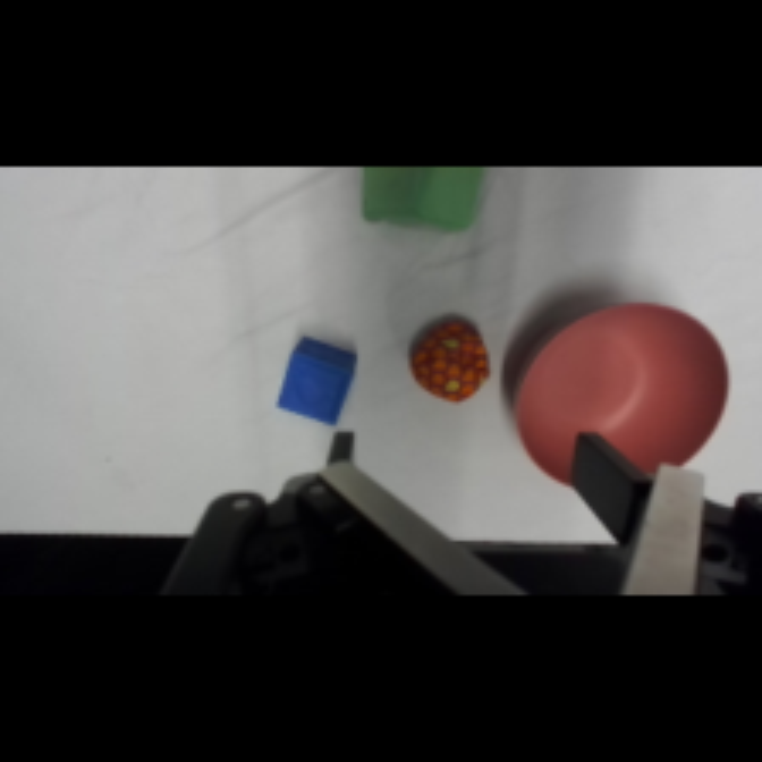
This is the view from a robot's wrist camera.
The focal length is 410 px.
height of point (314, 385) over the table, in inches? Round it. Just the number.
2
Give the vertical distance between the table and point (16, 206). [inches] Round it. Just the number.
0
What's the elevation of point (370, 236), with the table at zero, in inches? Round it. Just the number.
0
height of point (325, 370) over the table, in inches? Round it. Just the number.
2
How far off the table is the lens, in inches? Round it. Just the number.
15
